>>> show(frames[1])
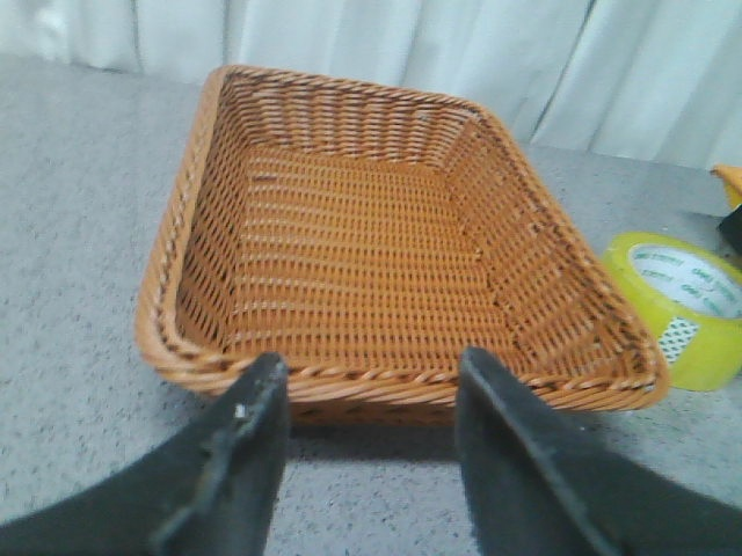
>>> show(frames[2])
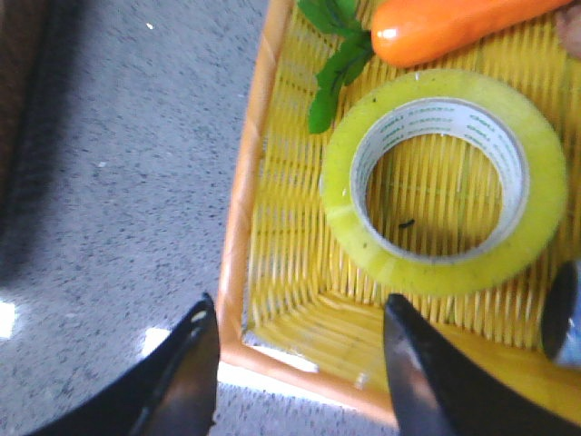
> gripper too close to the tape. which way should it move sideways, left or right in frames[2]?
Left.
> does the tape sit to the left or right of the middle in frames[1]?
Right.
